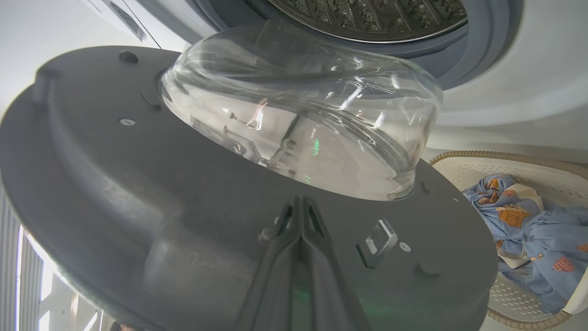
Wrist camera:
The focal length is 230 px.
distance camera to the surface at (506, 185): 387 millimetres
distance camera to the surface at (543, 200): 360 millimetres
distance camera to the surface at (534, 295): 334 millimetres
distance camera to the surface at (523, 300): 360 millimetres
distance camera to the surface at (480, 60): 182 millimetres
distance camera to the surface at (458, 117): 313 millimetres
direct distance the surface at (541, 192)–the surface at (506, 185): 49 millimetres
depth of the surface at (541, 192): 362 millimetres
